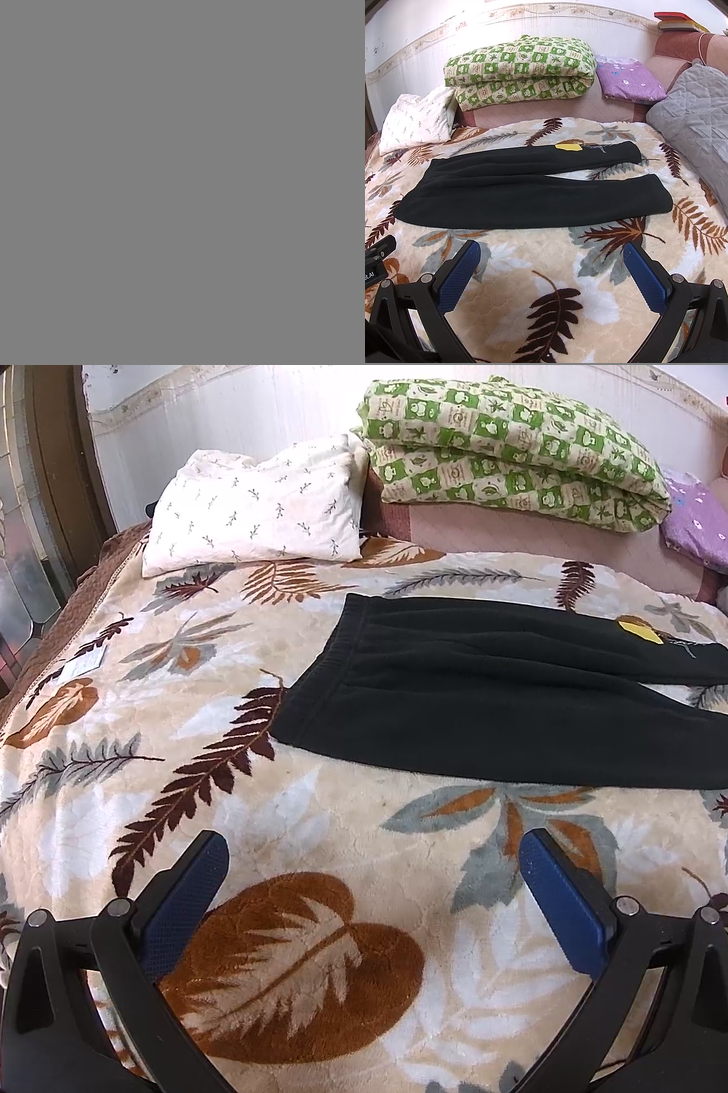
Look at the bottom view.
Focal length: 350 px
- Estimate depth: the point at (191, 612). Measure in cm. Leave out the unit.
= 42.0
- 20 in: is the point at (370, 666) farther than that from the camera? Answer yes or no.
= No.
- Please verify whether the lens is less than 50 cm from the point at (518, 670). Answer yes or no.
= Yes.
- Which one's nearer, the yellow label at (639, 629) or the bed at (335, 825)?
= bed
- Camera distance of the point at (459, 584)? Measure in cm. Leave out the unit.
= 42.0
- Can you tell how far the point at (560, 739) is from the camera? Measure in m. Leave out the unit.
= 0.232
